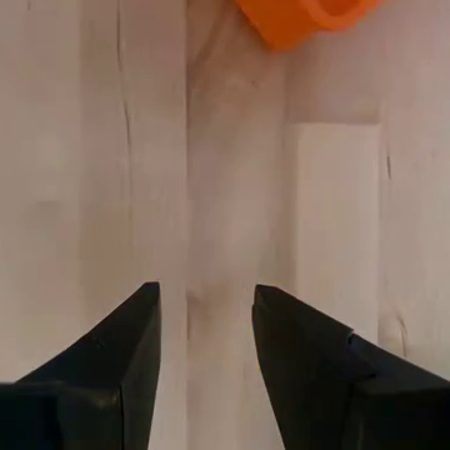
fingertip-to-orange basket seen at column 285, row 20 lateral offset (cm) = right 3.0
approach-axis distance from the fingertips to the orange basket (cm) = 6.9
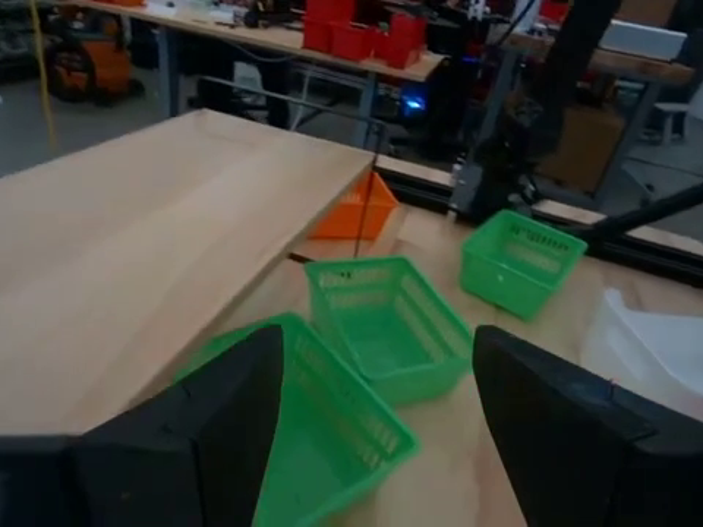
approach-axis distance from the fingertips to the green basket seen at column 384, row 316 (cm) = 35.6
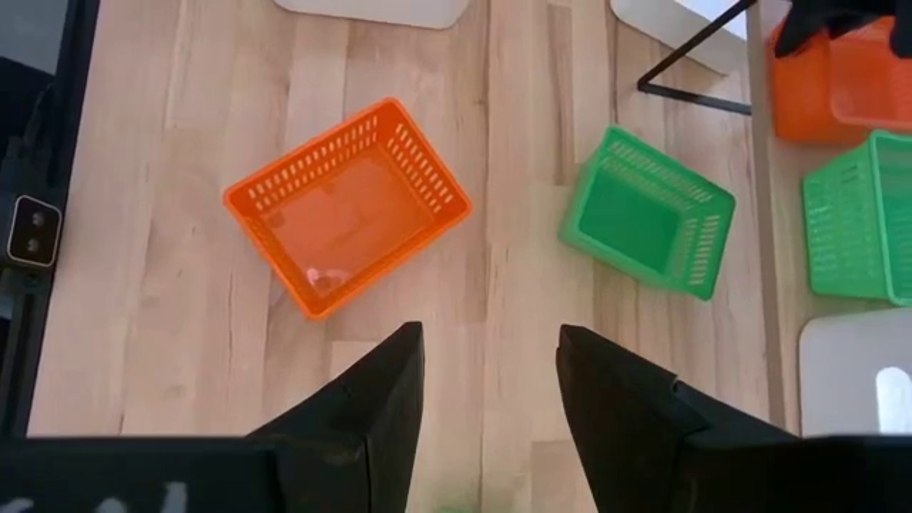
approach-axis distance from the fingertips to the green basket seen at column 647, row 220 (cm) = 36.8
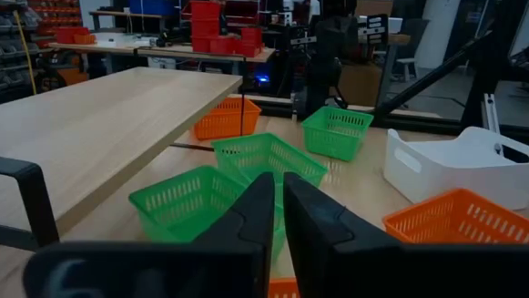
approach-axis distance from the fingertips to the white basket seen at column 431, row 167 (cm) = 25.8
